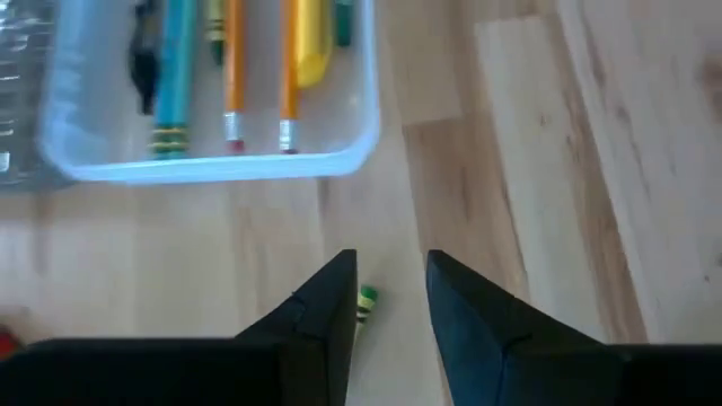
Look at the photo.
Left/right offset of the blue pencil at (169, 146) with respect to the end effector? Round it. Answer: 4 inches to the left
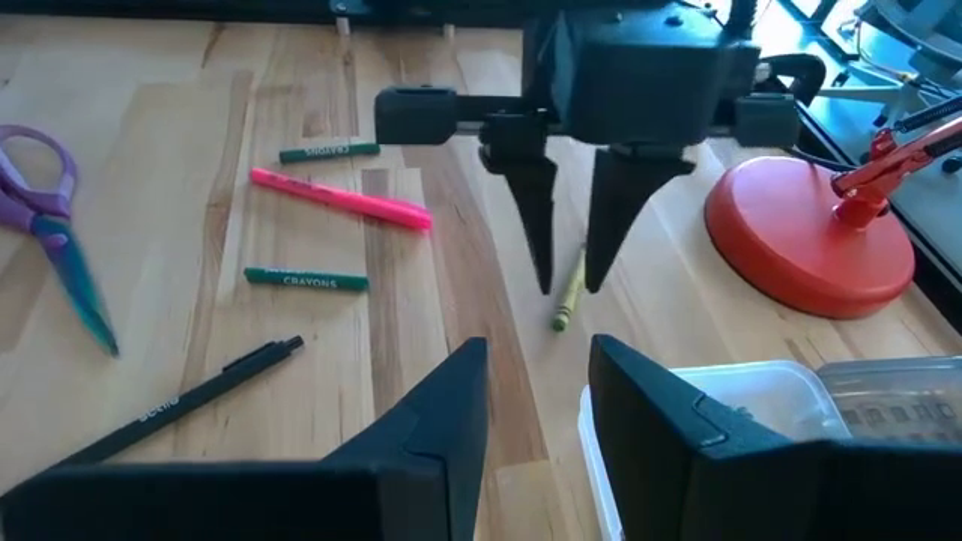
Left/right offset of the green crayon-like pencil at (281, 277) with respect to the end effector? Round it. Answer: 5 inches to the left
